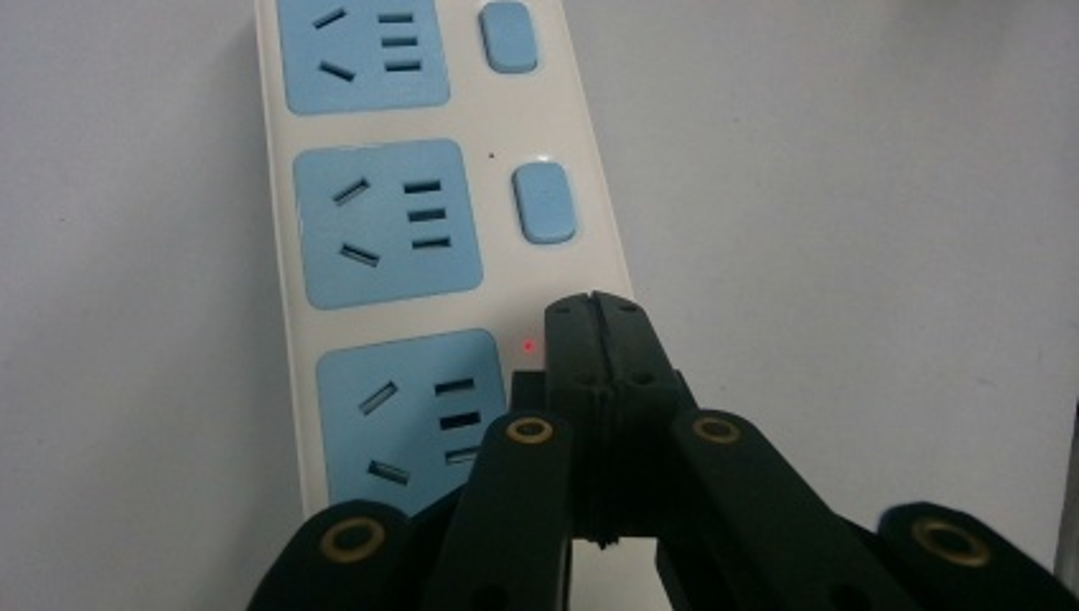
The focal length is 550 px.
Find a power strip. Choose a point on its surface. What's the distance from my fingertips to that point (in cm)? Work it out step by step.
Where the fingertips would meet: pixel (586, 342), depth ≈ 11.4 cm
Power strip: pixel (444, 217), depth ≈ 11.7 cm
Forward = object depth - fingertip depth = 11.7 - 11.4 = 0.3 cm
Right of the fingertips ≈ -3.0 cm
Down from the fingertips ≈ -2.6 cm
Straight-line distance = sqrt(forward^2 + right^2 + down^2) = sqrt(0.3^2 + (-3.0)^2 + (-2.6)^2) = 4.0 cm
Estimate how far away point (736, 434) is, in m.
0.071
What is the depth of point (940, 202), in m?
0.178
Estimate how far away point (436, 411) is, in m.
0.107
